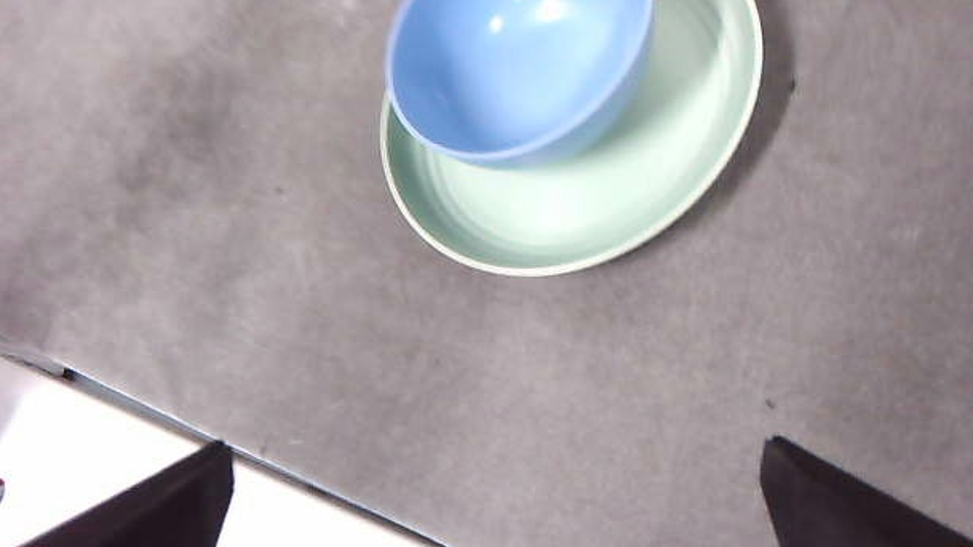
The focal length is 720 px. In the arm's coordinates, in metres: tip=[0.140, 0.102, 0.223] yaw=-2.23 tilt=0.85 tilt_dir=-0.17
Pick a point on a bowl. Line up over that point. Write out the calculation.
Bowl: pixel (516, 27)
Where the gripper would land: (730, 519)
Gap right in the picture ≈ -0.083 m
Gap up in the picture ≈ 0.259 m
Picture right, in the arm's axes = (cos(yaw), sin(yaw)) = (cos(-2.23), sin(-2.23)) = (-0.612, -0.790)
Picture up, in the arm's axes = (-sin(yaw), cos(yaw)) = (0.790, -0.612)
Move = gap right × picture right + gap up × picture up = -0.083 × (-0.612, -0.790) + 0.259 × (0.790, -0.612) = (0.255, -0.093) m
Target = tip + move = (0.140, 0.102) + (0.255, -0.093) = (0.395, 0.009) m
Distance to move = √(0.255² + (-0.093)²) = 0.271 m
Lined up to begin with (within 0.02 m)? 0.271 ≥ 0.02, so no
